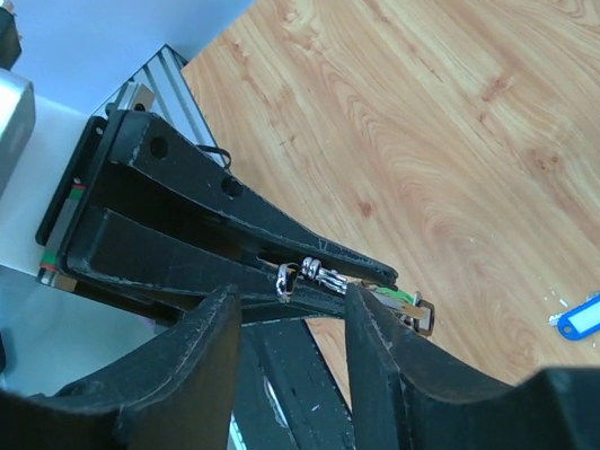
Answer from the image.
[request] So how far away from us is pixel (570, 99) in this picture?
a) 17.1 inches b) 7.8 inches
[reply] a
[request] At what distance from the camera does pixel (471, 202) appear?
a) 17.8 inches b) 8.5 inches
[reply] a
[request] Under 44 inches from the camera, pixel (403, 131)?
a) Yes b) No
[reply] a
